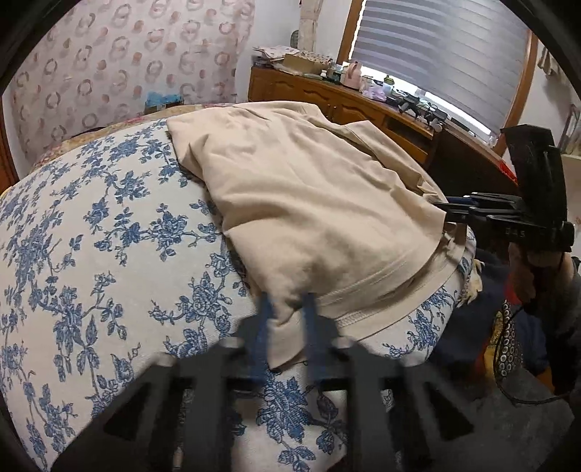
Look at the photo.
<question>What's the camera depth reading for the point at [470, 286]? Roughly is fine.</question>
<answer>About 47 cm from the camera.</answer>
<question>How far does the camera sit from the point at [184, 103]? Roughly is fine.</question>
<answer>Close to 143 cm.</answer>
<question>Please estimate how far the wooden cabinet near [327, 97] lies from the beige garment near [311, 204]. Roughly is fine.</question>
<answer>I'd say 151 cm.</answer>
